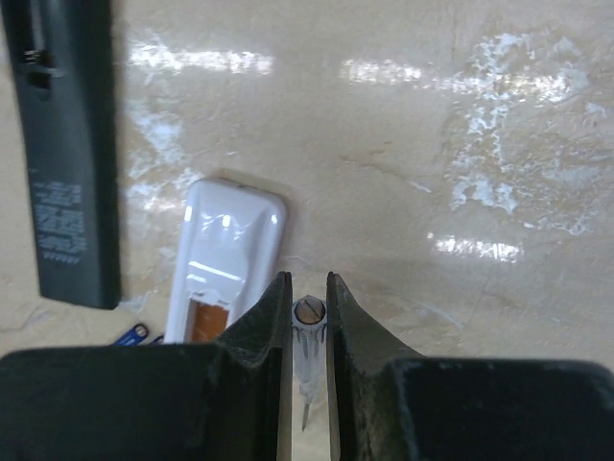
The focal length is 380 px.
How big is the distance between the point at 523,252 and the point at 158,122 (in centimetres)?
18.9

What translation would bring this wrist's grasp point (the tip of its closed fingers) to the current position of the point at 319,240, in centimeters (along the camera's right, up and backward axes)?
(0.4, 1.6, -4.3)

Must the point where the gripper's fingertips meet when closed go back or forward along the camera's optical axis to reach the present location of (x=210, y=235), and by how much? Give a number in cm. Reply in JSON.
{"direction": "forward", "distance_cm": 2.9}

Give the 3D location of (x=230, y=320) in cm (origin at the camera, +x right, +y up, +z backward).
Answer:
(-4.2, -4.2, -19.0)

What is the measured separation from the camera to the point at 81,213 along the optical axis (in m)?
0.193

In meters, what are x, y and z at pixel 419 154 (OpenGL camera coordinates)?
(0.048, 0.038, -0.172)

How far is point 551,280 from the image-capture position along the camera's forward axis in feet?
0.586

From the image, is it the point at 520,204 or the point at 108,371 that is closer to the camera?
the point at 108,371

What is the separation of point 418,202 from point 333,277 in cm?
6.6

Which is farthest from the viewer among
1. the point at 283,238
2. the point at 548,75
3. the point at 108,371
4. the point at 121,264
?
the point at 121,264

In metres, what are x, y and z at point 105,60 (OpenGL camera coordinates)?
(-0.100, 0.083, -0.177)

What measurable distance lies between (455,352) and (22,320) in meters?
0.267

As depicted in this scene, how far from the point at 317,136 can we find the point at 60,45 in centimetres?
12.2

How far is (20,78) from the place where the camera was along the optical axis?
0.176m

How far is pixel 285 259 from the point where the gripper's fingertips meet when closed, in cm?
5.1

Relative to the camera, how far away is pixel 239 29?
17.0 cm

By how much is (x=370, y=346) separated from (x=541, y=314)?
0.145 meters

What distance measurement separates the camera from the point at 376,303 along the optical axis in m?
0.197

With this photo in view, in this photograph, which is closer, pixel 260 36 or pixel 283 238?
pixel 260 36

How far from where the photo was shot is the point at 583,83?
154 millimetres

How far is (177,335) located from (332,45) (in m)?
0.163

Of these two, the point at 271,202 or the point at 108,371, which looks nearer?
the point at 108,371

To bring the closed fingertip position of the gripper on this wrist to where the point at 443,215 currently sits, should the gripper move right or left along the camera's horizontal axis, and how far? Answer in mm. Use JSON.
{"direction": "right", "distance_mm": 63}

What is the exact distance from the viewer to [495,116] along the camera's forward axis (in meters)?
0.163

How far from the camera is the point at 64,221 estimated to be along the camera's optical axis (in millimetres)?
196

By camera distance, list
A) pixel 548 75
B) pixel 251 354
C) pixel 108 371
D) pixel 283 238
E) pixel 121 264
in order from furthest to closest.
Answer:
1. pixel 121 264
2. pixel 283 238
3. pixel 548 75
4. pixel 251 354
5. pixel 108 371

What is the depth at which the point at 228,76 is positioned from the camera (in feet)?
0.580
